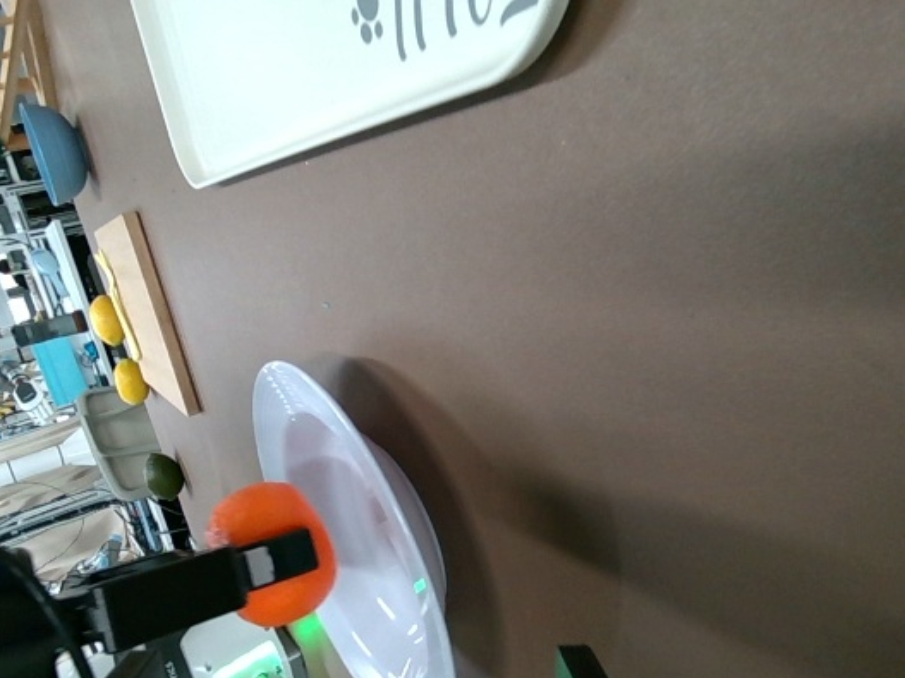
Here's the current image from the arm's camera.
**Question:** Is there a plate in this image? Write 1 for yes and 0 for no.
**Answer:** 1

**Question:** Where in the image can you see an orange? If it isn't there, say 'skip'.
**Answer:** [275, 508]

